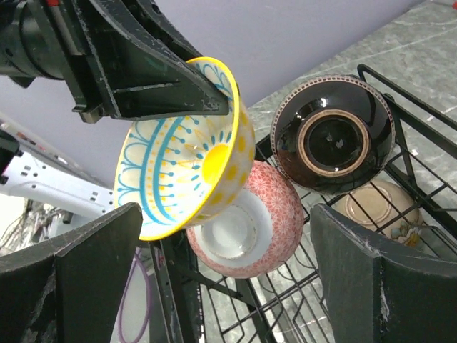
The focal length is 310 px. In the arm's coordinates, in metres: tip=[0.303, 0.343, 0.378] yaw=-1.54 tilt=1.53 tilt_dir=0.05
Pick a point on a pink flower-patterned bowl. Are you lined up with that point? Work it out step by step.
Pink flower-patterned bowl: pixel (245, 242)
Going straight down, the gripper lands at: (375, 334)
Offset right in the picture ≈ -0.042 m
Offset up in the picture ≈ 0.030 m
Picture right, in the arm's axes = (cos(yaw), sin(yaw)) = (cos(-1.54), sin(-1.54)) = (0.031, -1.000)
Picture up, in the arm's axes = (-sin(yaw), cos(yaw)) = (1.000, 0.031)
Move = offset right * picture right + offset up * picture up = -0.042 * (0.031, -1.000) + 0.030 * (1.000, 0.031) = (0.029, 0.043) m
Goal = tip + move = (0.303, 0.343) + (0.029, 0.043) = (0.332, 0.386) m
Distance to move = sqrt(0.029^2 + 0.043^2) = 0.052 m
Lined up (within 0.02 m)? 0.052 >= 0.02, so no
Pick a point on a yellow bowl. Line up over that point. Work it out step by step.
Yellow bowl: pixel (186, 156)
Going straight down, the gripper lands at: (375, 334)
Offset right in the picture ≈ -0.060 m
Offset up in the picture ≈ 0.082 m
Picture right, in the arm's axes = (cos(yaw), sin(yaw)) = (cos(-1.54), sin(-1.54)) = (0.031, -1.000)
Picture up, in the arm's axes = (-sin(yaw), cos(yaw)) = (1.000, 0.031)
Move = offset right * picture right + offset up * picture up = -0.060 * (0.031, -1.000) + 0.082 * (1.000, 0.031) = (0.080, 0.063) m
Goal = tip + move = (0.303, 0.343) + (0.080, 0.063) = (0.383, 0.406) m
Distance to move = sqrt(0.080^2 + 0.063^2) = 0.102 m
Lined up to begin with (within 0.02 m)? 0.102 >= 0.02, so no
